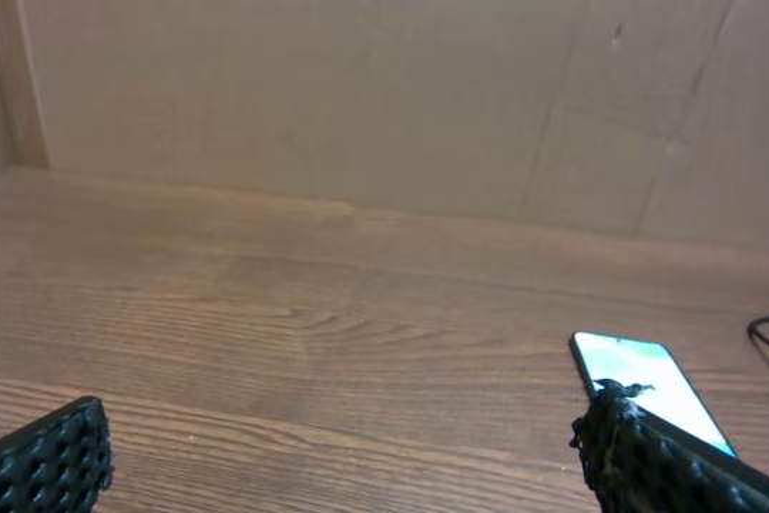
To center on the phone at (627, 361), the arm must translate right.
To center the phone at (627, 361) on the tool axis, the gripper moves 233 mm to the right and 161 mm down.
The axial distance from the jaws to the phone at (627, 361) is 220 mm.
